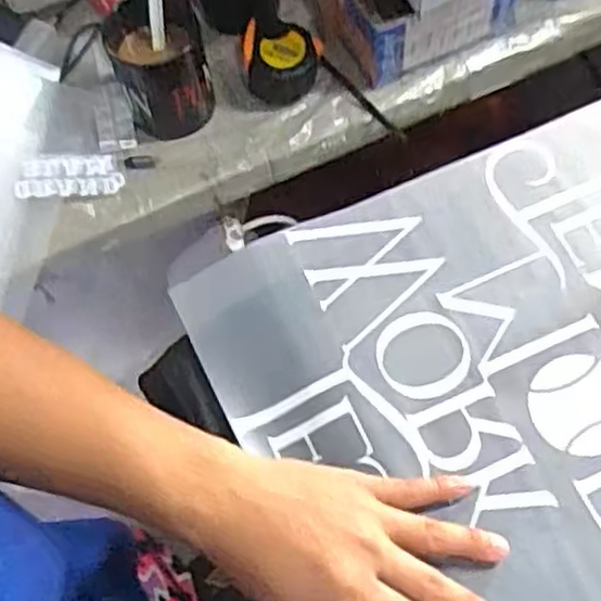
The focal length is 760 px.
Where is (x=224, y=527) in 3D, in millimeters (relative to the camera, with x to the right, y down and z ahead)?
(-38, 115, 376)

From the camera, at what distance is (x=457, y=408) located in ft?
1.536

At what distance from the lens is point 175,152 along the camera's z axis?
73.7 centimetres

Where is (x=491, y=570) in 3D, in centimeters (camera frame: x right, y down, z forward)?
(11.1, 15.6, 42.3)

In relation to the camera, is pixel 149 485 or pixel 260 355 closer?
pixel 149 485

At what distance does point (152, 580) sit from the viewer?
2.149 ft

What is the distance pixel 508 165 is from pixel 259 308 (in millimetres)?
204

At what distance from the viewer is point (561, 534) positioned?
43.1cm

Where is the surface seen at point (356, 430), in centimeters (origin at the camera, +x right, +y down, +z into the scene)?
(3.5, 8.1, 46.6)

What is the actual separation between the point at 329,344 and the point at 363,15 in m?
0.411

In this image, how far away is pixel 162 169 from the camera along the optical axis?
2.402 feet

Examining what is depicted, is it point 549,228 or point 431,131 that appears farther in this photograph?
point 431,131

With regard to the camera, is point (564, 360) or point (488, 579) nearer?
point (488, 579)

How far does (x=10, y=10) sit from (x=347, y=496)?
668mm

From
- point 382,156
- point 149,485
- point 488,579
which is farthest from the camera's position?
point 382,156

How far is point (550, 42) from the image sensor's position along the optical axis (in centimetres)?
78.0

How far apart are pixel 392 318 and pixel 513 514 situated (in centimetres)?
14.6

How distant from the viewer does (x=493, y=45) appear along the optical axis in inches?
30.08

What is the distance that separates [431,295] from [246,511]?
20.2 centimetres

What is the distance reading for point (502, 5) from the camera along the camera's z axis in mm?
724

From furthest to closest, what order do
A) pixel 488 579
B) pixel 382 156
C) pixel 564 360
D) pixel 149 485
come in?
pixel 382 156
pixel 564 360
pixel 488 579
pixel 149 485

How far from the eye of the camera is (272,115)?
745 mm

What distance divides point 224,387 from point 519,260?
0.707ft
